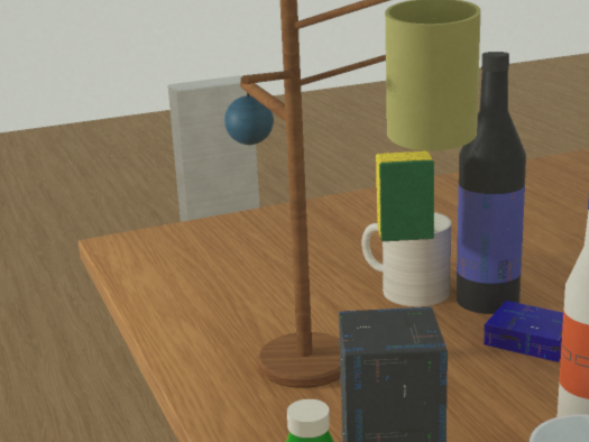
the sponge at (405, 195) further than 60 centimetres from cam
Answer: Yes.
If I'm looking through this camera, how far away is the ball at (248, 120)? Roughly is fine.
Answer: Roughly 106 centimetres.
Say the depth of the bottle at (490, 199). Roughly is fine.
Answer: Roughly 106 centimetres.
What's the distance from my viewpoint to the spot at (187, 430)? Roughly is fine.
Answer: Roughly 91 centimetres.
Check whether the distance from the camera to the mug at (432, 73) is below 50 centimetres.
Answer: No.
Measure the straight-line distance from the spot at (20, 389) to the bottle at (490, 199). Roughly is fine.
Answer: Roughly 183 centimetres.
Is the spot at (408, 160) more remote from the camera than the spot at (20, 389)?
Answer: No.
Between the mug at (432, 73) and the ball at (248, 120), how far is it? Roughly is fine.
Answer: Roughly 35 centimetres.
